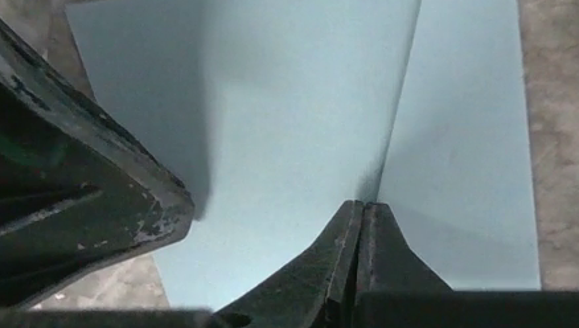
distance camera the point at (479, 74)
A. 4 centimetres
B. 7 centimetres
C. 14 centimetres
C
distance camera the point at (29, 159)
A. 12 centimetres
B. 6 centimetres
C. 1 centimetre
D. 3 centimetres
A
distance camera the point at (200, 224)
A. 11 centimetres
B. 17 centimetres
B
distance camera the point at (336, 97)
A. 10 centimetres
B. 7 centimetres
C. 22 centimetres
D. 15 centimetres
D
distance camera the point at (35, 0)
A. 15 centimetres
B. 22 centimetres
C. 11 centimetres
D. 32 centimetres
A
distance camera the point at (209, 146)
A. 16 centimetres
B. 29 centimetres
A
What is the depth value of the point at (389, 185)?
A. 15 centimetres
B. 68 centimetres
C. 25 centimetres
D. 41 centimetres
A
